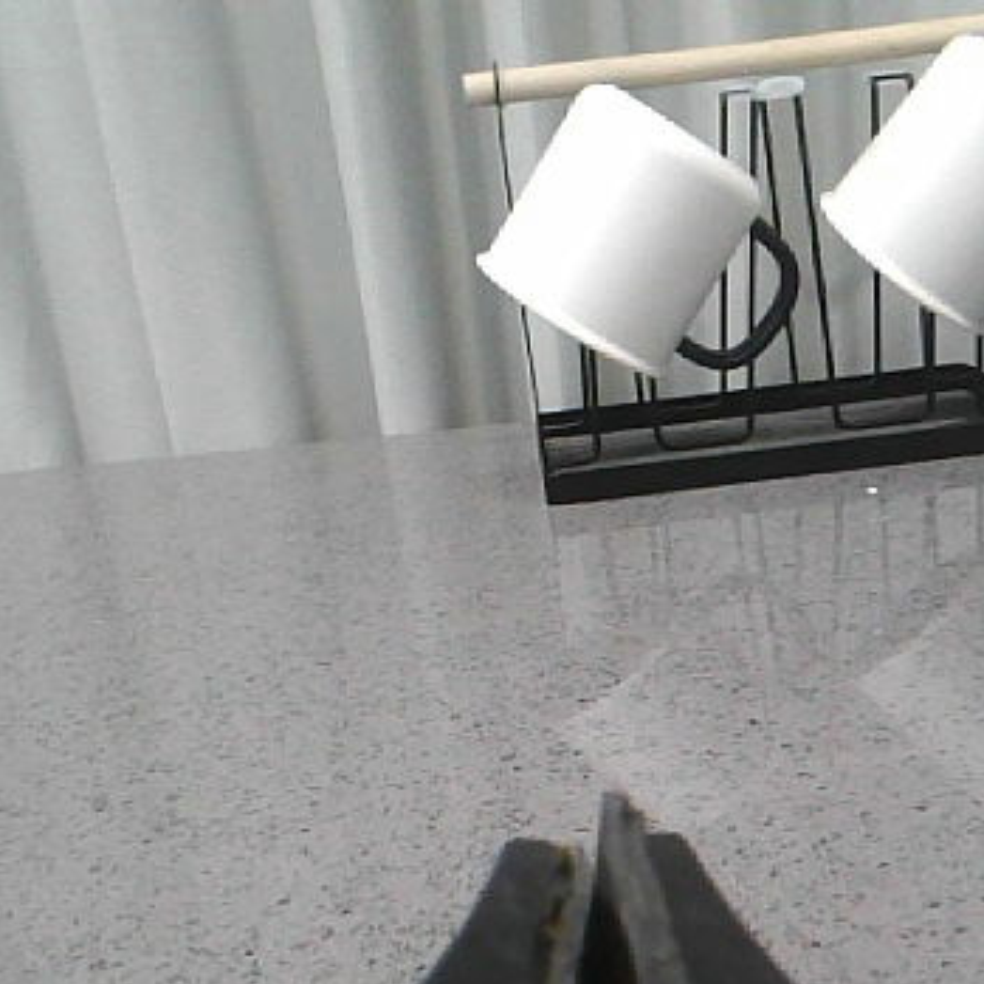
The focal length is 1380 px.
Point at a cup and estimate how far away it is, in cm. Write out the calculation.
Location: (624, 226)
Opposite edges: (593, 346), (716, 154)
Size in pixels = √((716 − 593)² + (346 − 154)²) = 228 px
Real size ≈ 8.6 cm
Depth = focal length × real size ÷ size in pixels = 1380 × 8.6 ÷ 228 = 52.1 cm
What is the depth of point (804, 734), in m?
0.369
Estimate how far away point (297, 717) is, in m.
0.417
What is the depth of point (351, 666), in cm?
45.2
